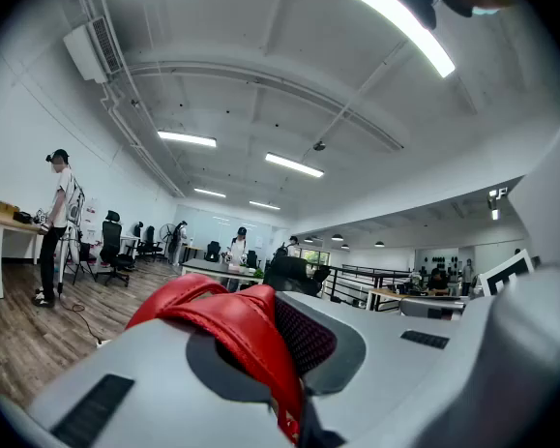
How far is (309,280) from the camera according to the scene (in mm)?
1073

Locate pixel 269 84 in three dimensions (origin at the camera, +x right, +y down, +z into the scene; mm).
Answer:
(-148, -2114, 1687)

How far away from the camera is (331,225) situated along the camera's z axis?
4.485 metres

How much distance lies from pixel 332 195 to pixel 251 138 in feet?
10.170

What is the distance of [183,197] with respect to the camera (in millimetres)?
5563

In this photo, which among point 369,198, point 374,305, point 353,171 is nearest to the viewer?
point 374,305

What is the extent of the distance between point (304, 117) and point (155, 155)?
4.330 metres

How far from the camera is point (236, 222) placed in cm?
585.7

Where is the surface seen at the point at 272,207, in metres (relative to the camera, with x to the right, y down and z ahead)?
(-0.317, -0.675, 5.925)

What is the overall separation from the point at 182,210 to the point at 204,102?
181.57 inches

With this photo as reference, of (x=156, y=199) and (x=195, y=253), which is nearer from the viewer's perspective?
(x=156, y=199)

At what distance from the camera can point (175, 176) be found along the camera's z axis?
4906 millimetres

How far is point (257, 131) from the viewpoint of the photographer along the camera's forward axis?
3.004 meters

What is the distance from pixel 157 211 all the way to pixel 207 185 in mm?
2342

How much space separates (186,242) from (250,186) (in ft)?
11.757

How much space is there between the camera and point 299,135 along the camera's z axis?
2994 millimetres

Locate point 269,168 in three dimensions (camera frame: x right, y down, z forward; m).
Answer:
(-0.345, -1.811, 4.576)

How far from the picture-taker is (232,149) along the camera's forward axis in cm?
377.1

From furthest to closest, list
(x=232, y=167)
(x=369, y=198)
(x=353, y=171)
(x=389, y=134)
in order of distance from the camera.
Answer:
(x=232, y=167) > (x=353, y=171) > (x=369, y=198) > (x=389, y=134)

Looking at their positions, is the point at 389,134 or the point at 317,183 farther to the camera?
the point at 317,183

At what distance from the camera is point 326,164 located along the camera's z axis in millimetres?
3882

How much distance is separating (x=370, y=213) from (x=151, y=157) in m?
5.562

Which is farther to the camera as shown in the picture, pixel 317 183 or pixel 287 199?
pixel 287 199
